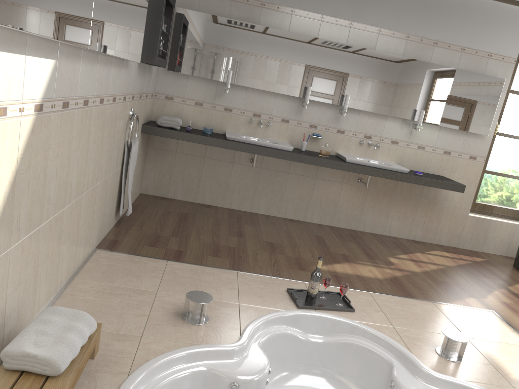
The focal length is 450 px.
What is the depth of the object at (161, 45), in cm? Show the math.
Edge pixels: (161, 36), (160, 57)
True size: about 17.9 cm
Apparent size = sqrt((161 - 160)^2 + (57 - 36)^2) = 21 px
Distance = focal length * true size / apparent size = 450 * 17.9 / 21 = 383.6 cm
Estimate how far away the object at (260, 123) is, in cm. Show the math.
Edge pixels: (249, 121), (272, 125)
True size: about 24.0 cm
Apparent size = sqrt((272 - 249)^2 + (125 - 121)^2) = 23 px
Distance = focal length * true size / apparent size = 450 * 24.0 / 23 = 469.6 cm
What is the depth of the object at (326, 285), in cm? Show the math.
Edge pixels: (328, 275), (323, 298)
True size: about 16.3 cm
Apparent size = sqrt((328 - 323)^2 + (298 - 275)^2) = 24 px
Distance = focal length * true size / apparent size = 450 * 16.3 / 24 = 305.6 cm
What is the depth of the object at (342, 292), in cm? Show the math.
Edge pixels: (345, 282), (339, 305)
True size: about 16.0 cm
Apparent size = sqrt((345 - 339)^2 + (305 - 282)^2) = 24 px
Distance = focal length * true size / apparent size = 450 * 16.0 / 24 = 300.0 cm
